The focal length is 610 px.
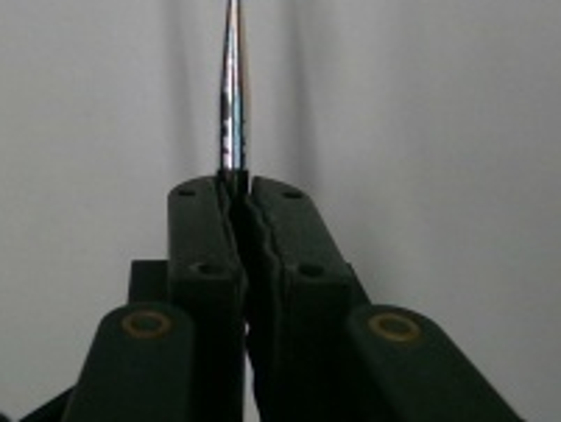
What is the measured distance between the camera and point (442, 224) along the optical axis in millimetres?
137

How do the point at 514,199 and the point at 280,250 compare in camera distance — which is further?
the point at 514,199

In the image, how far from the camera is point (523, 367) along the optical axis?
13.6cm

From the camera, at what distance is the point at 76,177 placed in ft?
0.43

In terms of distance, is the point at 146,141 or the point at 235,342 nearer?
the point at 235,342

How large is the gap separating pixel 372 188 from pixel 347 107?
1.8 centimetres

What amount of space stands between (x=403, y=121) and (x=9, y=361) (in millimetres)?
102

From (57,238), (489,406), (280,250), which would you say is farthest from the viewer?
(57,238)

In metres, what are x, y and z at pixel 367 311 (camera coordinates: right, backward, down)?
(0.010, -0.075, 0.012)

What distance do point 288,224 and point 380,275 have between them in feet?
0.17

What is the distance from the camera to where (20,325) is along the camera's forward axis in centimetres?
13.1

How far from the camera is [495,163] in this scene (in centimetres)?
13.8

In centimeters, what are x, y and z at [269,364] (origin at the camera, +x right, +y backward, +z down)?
(-0.2, -7.9, 1.9)

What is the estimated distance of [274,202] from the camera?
98 millimetres

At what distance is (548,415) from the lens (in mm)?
136

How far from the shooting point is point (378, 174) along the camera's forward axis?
136 mm

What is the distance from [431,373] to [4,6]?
0.12 metres

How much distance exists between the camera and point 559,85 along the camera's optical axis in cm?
13.9

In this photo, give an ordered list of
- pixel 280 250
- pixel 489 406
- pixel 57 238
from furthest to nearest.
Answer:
pixel 57 238
pixel 280 250
pixel 489 406

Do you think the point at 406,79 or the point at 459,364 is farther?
the point at 406,79

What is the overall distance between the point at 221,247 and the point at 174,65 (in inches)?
2.60

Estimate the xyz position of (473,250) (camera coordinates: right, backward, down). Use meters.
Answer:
(0.039, -0.137, 0.008)
